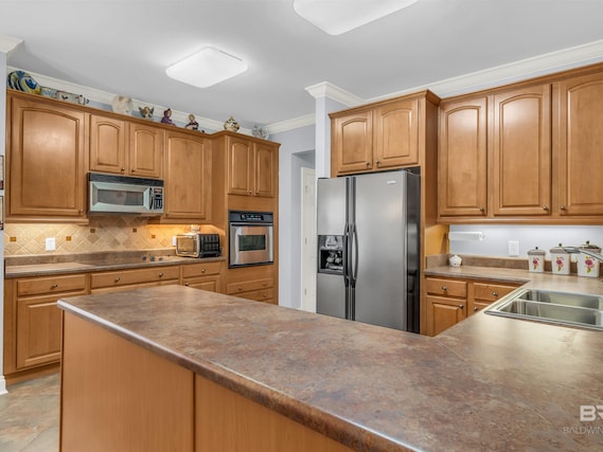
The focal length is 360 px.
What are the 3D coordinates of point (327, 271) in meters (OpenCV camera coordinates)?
(0.25, 0.43, 3.34)

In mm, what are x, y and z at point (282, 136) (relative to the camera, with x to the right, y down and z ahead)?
(-272, -1297, 5127)

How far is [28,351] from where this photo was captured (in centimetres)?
289

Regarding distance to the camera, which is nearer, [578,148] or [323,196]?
[578,148]

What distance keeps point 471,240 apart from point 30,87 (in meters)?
4.17

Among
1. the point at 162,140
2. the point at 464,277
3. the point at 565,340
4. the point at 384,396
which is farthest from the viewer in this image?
the point at 162,140

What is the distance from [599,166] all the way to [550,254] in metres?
0.74

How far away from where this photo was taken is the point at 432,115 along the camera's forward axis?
320 cm

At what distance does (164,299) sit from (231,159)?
2968mm

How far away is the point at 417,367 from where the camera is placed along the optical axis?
815 mm

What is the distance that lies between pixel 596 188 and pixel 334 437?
289 cm

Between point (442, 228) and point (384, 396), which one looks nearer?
point (384, 396)

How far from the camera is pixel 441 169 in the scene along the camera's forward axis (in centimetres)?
326

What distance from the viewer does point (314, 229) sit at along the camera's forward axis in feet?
16.8

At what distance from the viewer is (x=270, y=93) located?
3872 mm

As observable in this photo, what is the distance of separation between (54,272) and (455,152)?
3582 mm

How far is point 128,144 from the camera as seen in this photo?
3717 mm

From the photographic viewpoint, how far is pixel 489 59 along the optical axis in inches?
119

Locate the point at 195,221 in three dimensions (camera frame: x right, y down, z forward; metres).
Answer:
(-1.26, -0.05, 4.26)

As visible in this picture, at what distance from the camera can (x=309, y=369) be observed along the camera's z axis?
0.81 metres

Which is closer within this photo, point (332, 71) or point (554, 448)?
point (554, 448)

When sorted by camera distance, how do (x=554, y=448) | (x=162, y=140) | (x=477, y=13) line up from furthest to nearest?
(x=162, y=140)
(x=477, y=13)
(x=554, y=448)

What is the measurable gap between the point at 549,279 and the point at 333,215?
1.75m
